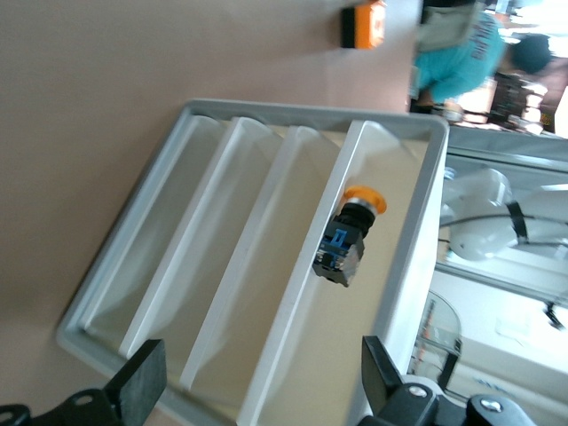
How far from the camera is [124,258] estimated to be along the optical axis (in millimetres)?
351

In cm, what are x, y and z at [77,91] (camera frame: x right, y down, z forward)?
(-18.2, -10.9, 29.6)

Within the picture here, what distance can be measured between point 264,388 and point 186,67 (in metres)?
0.343

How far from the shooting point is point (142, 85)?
1.145ft

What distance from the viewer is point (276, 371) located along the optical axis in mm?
262

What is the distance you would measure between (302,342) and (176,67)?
316 millimetres

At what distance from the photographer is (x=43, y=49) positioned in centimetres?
26.7

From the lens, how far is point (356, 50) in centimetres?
80.9

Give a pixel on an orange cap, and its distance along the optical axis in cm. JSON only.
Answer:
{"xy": [366, 197], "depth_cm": 28.8}

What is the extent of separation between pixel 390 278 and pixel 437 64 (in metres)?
2.079

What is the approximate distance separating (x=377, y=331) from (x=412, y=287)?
0.192ft

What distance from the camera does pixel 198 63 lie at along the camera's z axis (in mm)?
405

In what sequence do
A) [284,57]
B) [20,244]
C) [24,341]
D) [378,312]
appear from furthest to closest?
1. [284,57]
2. [24,341]
3. [20,244]
4. [378,312]

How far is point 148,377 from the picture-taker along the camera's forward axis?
0.133 m

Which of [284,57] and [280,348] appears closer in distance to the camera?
[280,348]

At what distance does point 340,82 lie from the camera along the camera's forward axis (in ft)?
2.548

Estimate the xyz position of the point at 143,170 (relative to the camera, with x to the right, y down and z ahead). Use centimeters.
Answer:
(-15.7, -5.0, 37.5)

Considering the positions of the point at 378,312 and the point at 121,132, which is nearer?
the point at 378,312
